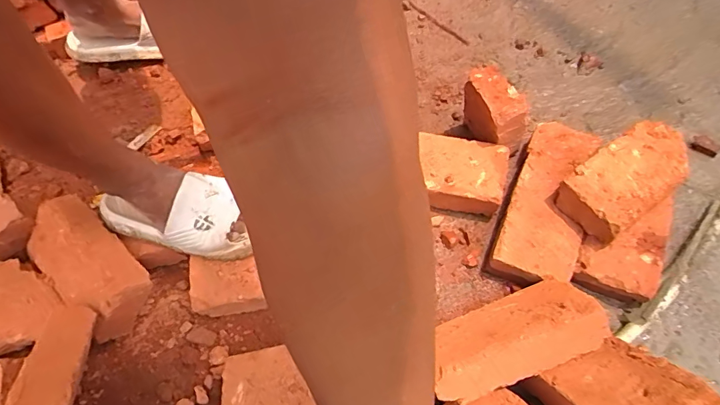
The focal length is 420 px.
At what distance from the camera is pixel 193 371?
21.97 inches

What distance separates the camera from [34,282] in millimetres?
587

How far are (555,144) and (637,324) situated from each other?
0.949ft

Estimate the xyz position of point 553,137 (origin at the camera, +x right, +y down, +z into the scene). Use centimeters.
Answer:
(31.6, -10.6, 68.3)

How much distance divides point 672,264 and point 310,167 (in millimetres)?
650

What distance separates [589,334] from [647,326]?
17.4cm

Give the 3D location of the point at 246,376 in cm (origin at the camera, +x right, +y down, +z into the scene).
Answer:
(-13.3, 20.4, 50.5)

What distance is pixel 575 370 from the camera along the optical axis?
0.438 meters

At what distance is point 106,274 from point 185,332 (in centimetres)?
12.6

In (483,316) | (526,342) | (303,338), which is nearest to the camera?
(303,338)

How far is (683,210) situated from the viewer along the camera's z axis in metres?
0.641

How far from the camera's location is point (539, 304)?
0.489 m

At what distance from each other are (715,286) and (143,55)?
105.3cm

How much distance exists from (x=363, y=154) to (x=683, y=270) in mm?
647

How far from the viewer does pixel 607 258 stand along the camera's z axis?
56.1 cm

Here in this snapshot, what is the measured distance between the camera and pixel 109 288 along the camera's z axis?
0.536 m

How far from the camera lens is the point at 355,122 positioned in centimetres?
13.2

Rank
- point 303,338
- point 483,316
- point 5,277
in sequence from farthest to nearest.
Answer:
point 5,277
point 483,316
point 303,338

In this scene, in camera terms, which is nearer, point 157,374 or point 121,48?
point 157,374

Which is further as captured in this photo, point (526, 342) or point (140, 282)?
point (140, 282)

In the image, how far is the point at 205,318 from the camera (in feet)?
1.945

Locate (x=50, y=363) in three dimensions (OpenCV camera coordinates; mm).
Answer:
(-306, 159, 433)

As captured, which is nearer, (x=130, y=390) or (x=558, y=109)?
(x=130, y=390)
